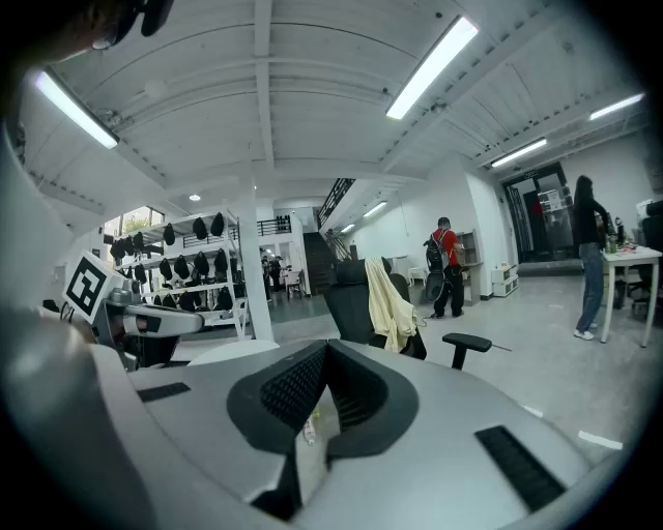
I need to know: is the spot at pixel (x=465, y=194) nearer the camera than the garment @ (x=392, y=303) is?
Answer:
No
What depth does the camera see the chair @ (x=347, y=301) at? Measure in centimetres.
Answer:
Roughly 88.0 cm
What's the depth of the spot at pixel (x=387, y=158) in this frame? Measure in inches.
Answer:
Roughly 94.8 in
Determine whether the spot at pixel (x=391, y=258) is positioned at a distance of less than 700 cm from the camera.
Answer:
Yes
